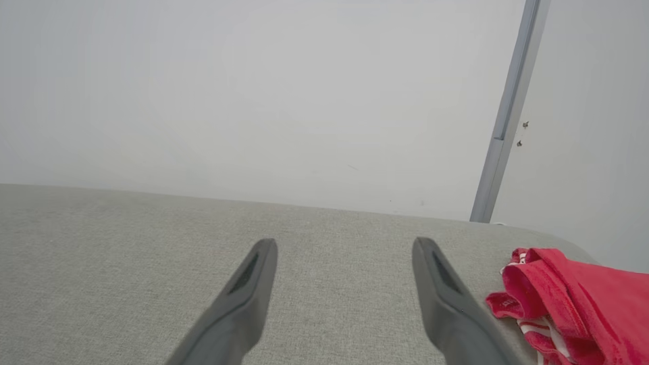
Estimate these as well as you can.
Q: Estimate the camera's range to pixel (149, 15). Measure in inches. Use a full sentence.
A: The estimated depth of pixel (149, 15) from the camera is 22.8 in.
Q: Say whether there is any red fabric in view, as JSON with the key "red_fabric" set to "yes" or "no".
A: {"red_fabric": "yes"}
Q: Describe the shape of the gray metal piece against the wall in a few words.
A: Long, narrow and straight
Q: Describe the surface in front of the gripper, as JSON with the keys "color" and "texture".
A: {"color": "gray", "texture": "fabric-like"}
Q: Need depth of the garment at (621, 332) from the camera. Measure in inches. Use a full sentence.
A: The garment at (621, 332) sits 8.7 in from the camera.
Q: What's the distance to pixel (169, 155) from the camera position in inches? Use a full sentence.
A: The distance from the camera to pixel (169, 155) is 26.7 in.
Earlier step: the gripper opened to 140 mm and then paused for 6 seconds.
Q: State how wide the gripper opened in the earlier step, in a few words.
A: 140 mm
